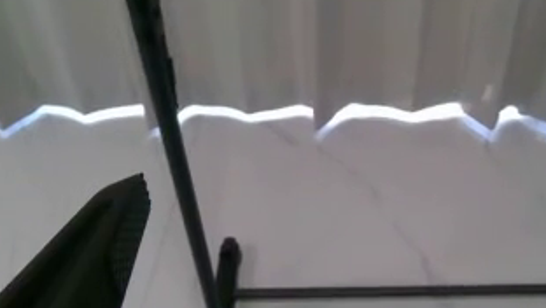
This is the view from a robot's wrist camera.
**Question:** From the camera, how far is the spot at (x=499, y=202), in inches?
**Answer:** Approximately 46.9 inches.

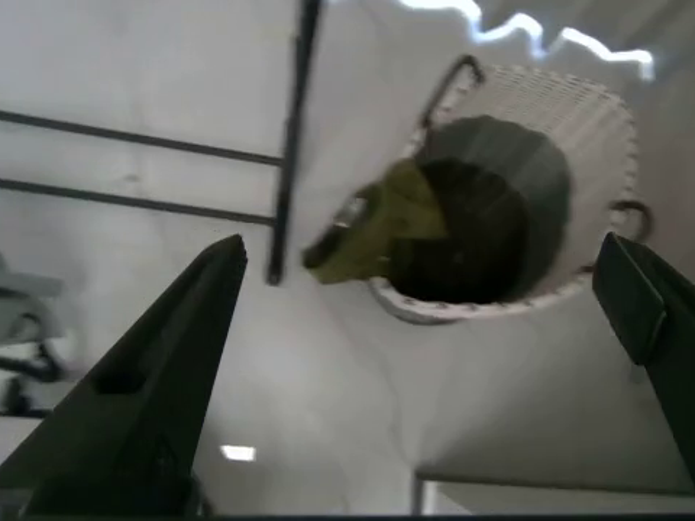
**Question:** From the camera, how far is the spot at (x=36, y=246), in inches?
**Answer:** Approximately 38.0 inches.

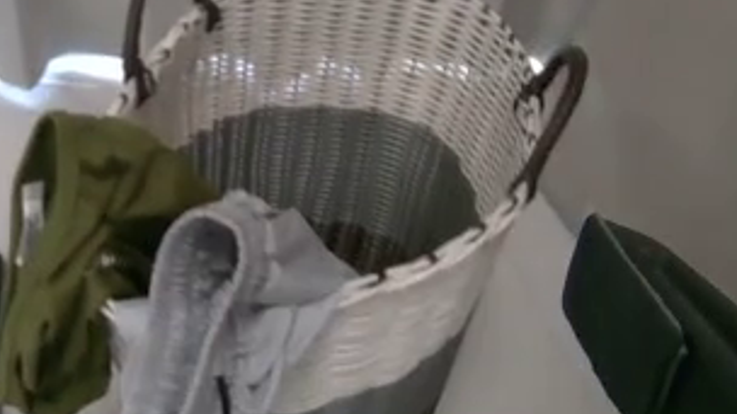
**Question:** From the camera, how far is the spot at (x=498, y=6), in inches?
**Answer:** Approximately 57.7 inches.

